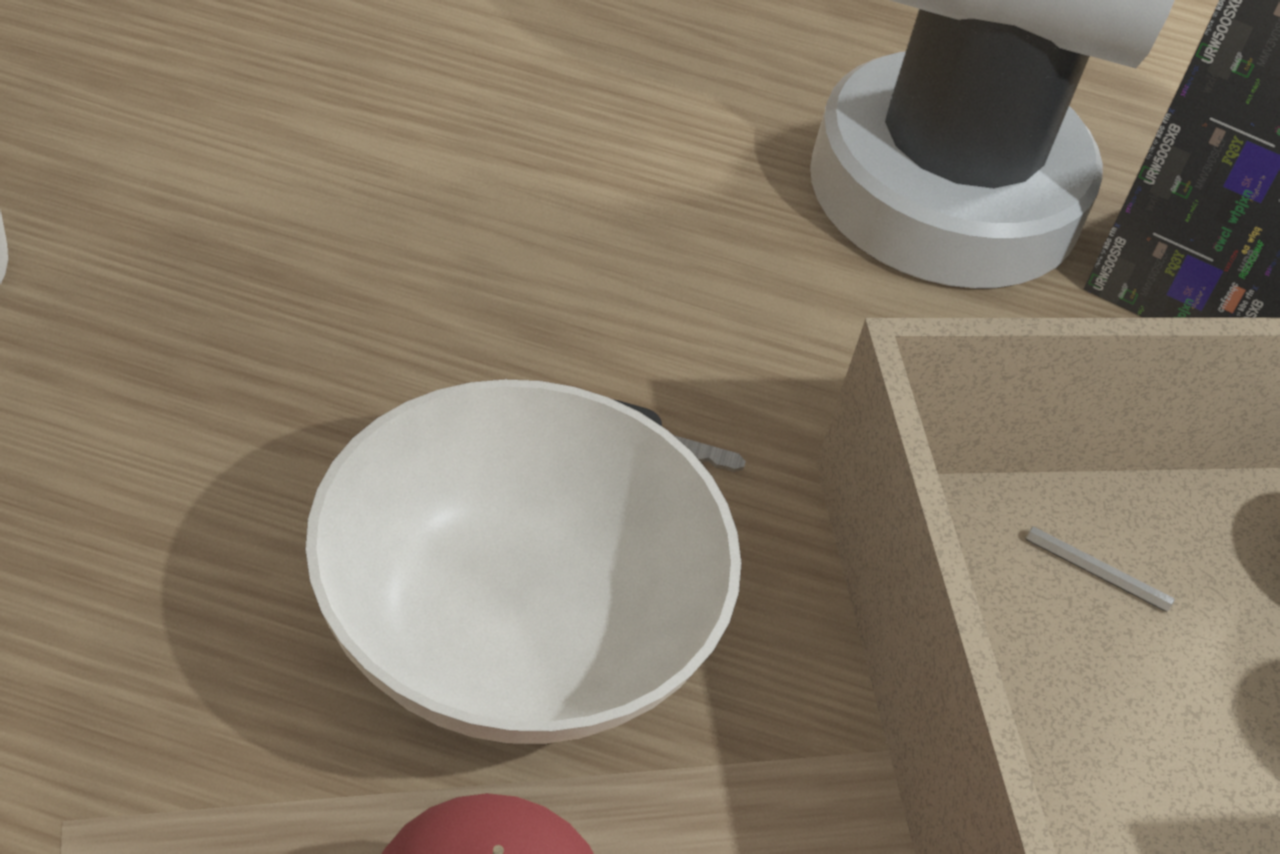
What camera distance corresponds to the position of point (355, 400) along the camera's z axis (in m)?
0.60

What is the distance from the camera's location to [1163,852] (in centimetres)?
52.2

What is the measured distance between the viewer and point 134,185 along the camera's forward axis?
0.65 m

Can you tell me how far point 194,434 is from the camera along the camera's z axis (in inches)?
22.82

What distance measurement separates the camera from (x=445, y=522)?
560 millimetres

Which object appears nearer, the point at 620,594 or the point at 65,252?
the point at 620,594

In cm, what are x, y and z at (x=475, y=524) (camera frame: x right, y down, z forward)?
(-5.4, 3.2, 56.4)

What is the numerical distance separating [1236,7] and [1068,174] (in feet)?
0.37

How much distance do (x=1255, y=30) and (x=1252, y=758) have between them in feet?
0.81

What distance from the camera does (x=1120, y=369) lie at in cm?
57.9

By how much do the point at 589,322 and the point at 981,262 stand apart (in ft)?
0.51

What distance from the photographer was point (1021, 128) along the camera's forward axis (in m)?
0.65

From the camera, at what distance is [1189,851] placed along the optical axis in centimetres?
52.4

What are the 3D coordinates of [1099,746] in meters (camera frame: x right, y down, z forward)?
(0.147, 0.102, 0.544)

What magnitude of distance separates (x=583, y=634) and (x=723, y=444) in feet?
0.33

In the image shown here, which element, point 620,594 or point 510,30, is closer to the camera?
point 620,594

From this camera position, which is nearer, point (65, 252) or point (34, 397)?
point (34, 397)

